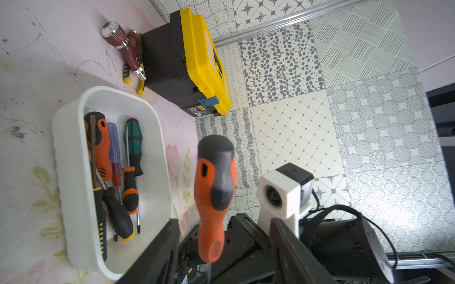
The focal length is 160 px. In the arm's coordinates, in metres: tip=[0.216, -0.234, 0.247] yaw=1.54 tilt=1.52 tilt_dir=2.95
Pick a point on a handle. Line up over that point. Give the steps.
Handle: at (214, 196)
Where the gripper would land: (214, 230)
Gap right in the image ~ -0.019 m
Gap up in the image ~ 0.007 m
Image right, in the arm's axes = (cos(yaw), sin(yaw)) = (cos(1.54), sin(1.54)) = (0.031, 1.000)
Image up, in the arm's axes = (-sin(yaw), cos(yaw)) = (-1.000, 0.031)
Move = gap right * image right + gap up * image up = -0.019 * (0.031, 1.000) + 0.007 * (-1.000, 0.031) = (-0.008, -0.019) m
Goal = tip + move = (0.216, -0.234) + (-0.008, -0.019) = (0.208, -0.253) m
Length of the move = sqrt((-0.008)**2 + (-0.019)**2) = 0.021 m
Lined up before moving (within 0.02 m)? 0.021 >= 0.02, so no
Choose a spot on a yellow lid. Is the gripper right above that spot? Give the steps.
Yellow lid: at (192, 64)
Where the gripper would land: (214, 230)
Gap right in the image ~ -0.029 m
Gap up in the image ~ 0.347 m
Image right, in the arm's axes = (cos(yaw), sin(yaw)) = (cos(1.54), sin(1.54)) = (0.031, 1.000)
Image up, in the arm's axes = (-sin(yaw), cos(yaw)) = (-1.000, 0.031)
Move = gap right * image right + gap up * image up = -0.029 * (0.031, 1.000) + 0.347 * (-1.000, 0.031) = (-0.348, -0.018) m
Goal = tip + move = (0.216, -0.234) + (-0.348, -0.018) = (-0.132, -0.252) m
Length of the move = sqrt((-0.348)**2 + (-0.018)**2) = 0.348 m
Lined up (within 0.02 m)? 0.348 >= 0.02, so no
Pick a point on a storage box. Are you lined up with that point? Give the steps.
Storage box: at (73, 152)
Where the gripper would land: (214, 230)
Gap right in the image ~ -0.031 m
Gap up in the image ~ 0.096 m
Image right, in the arm's axes = (cos(yaw), sin(yaw)) = (cos(1.54), sin(1.54)) = (0.031, 1.000)
Image up, in the arm's axes = (-sin(yaw), cos(yaw)) = (-1.000, 0.031)
Move = gap right * image right + gap up * image up = -0.031 * (0.031, 1.000) + 0.096 * (-1.000, 0.031) = (-0.097, -0.028) m
Goal = tip + move = (0.216, -0.234) + (-0.097, -0.028) = (0.119, -0.262) m
Length of the move = sqrt((-0.097)**2 + (-0.028)**2) = 0.101 m
Lined up (within 0.02 m)? 0.101 >= 0.02, so no
